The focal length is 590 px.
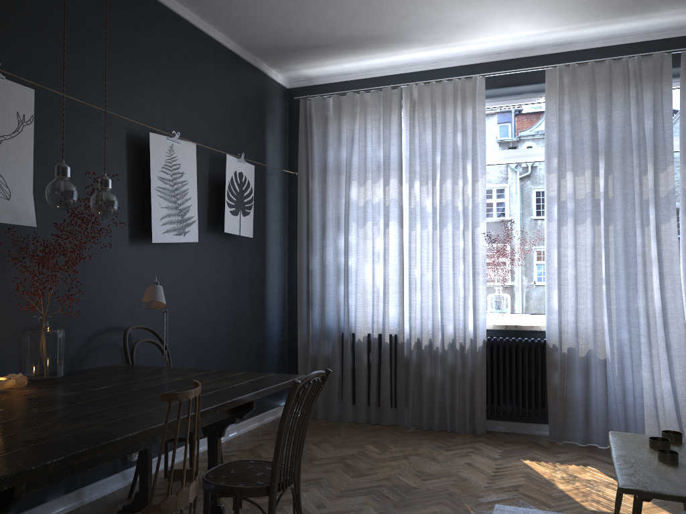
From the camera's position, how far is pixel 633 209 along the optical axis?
416 centimetres

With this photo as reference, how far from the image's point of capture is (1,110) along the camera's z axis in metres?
2.61

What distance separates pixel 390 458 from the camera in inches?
154

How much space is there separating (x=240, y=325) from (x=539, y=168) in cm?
271

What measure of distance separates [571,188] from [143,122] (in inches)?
118

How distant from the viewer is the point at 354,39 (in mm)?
4471

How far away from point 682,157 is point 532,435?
2.28 meters

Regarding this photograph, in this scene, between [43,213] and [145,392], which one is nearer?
[145,392]

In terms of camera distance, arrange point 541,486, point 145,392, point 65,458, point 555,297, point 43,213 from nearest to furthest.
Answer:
point 65,458
point 145,392
point 43,213
point 541,486
point 555,297

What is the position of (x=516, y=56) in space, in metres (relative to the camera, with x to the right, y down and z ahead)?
(1.37, -1.66, 4.69)

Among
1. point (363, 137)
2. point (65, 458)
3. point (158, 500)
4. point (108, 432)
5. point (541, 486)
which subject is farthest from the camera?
point (363, 137)

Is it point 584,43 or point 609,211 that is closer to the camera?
point 609,211

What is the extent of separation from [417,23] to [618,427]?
3.19 metres

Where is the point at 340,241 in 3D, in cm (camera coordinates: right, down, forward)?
(-2, -21, 505)

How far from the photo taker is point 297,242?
5.36 metres

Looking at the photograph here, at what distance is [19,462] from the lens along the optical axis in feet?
4.69

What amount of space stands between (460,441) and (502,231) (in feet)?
5.67

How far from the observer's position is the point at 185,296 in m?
3.99

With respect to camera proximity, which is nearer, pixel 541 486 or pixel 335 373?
pixel 541 486

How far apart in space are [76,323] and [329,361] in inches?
94.1

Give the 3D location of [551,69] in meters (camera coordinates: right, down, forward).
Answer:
(1.55, -1.47, 4.43)

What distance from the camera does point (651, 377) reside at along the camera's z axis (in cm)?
410

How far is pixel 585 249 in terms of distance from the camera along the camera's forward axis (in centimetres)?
430
